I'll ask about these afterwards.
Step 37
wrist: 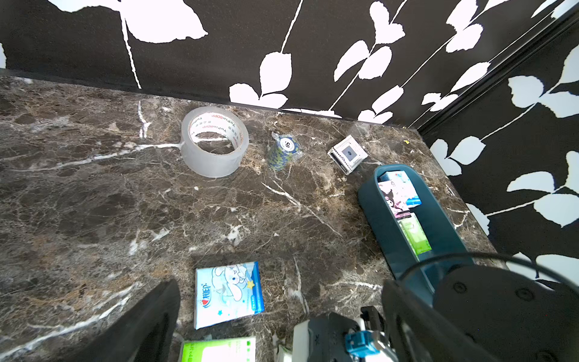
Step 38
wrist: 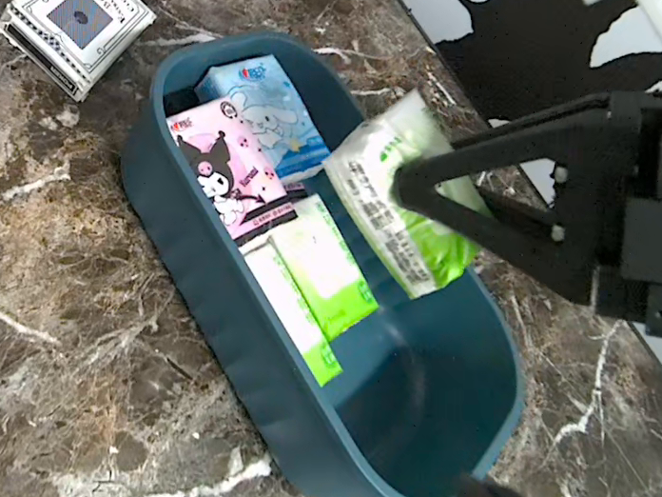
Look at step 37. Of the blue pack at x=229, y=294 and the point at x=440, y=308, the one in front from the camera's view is the point at x=440, y=308.
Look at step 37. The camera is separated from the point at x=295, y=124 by 47 cm.
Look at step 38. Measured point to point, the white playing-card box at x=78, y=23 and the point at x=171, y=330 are 18 cm apart.
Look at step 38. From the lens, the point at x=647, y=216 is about 25 cm away.
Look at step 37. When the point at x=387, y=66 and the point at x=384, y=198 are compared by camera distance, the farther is the point at x=387, y=66.
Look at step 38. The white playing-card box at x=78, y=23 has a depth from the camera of 35 cm.
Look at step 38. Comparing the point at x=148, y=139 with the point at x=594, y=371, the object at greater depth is the point at x=594, y=371.
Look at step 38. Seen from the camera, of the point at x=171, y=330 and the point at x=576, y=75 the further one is the point at x=576, y=75.
